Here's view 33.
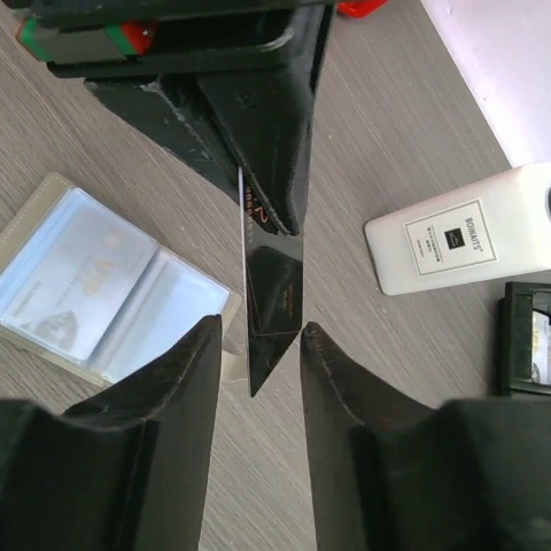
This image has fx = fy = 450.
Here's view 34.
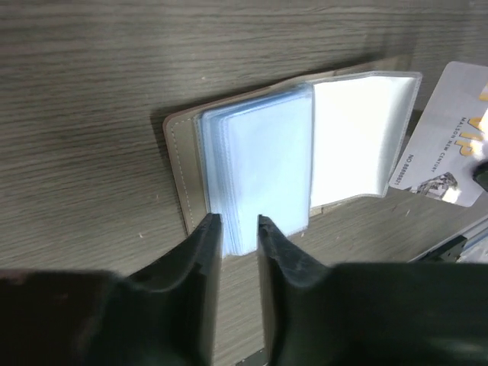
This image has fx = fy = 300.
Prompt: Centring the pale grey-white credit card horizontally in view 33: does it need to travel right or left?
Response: right

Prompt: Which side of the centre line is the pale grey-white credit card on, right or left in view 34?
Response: right

